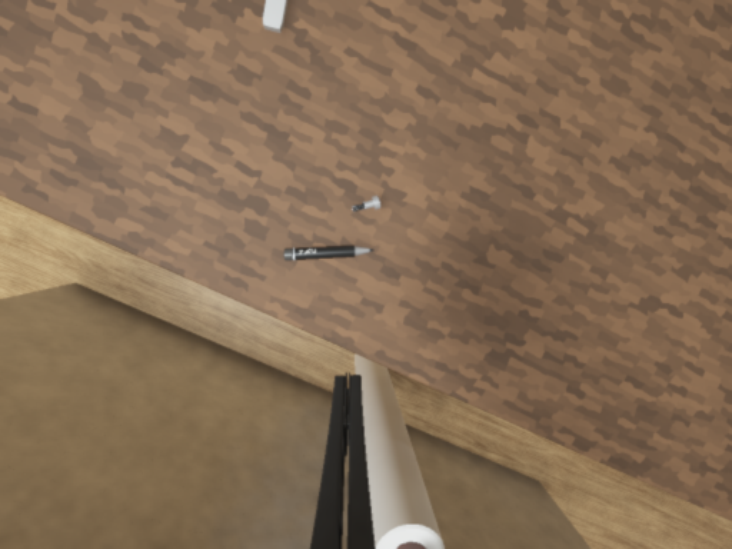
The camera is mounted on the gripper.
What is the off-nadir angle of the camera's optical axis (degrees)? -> 9°
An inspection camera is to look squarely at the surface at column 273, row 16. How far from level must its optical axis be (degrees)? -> 88°
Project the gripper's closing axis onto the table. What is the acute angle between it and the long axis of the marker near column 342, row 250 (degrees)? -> 2°
